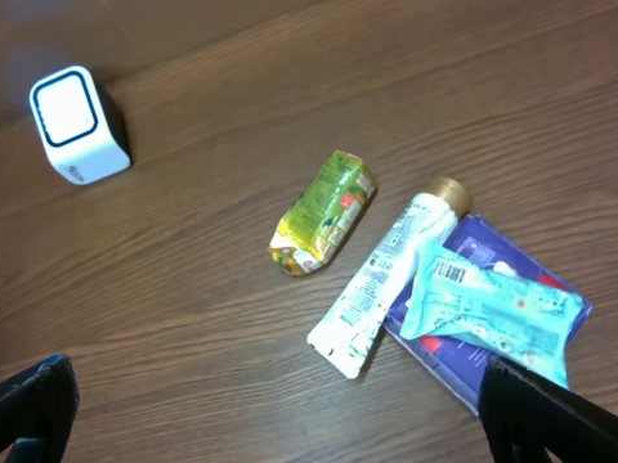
<question>Which sits further from the lens, the blue pouch @ column 498, row 315 or the point at column 375, row 184?
(A) the point at column 375, row 184 (B) the blue pouch @ column 498, row 315</question>
<answer>A</answer>
<question>Along the viewing direction, how far away is the point at column 313, row 399?
(A) 41.2 centimeters (B) 62.2 centimeters (C) 27.3 centimeters (D) 18.1 centimeters</question>
<answer>A</answer>
<question>Give me the depth of the point at column 267, row 264.
(A) 189.1 centimeters (B) 46.7 centimeters (C) 93.9 centimeters</question>
<answer>B</answer>
<question>Camera-to-point at column 63, row 196 range?
(A) 27.6 centimeters (B) 217.2 centimeters (C) 109.2 centimeters (D) 54.9 centimeters</question>
<answer>D</answer>
<question>How far into the scene is the point at column 25, row 207, counting from the camera?
(A) 33.3 centimeters (B) 92.1 centimeters (C) 20.0 centimeters (D) 55.3 centimeters</question>
<answer>D</answer>
<question>Please determine how far apart the blue pouch @ column 498, row 315 and the point at column 313, row 399 are.
(A) 45.6 centimeters (B) 19.1 centimeters (C) 29.5 centimeters</question>
<answer>B</answer>
<question>In this image, which is closer: the point at column 336, row 27 or the point at column 465, row 426?
(A) the point at column 465, row 426 (B) the point at column 336, row 27</question>
<answer>A</answer>
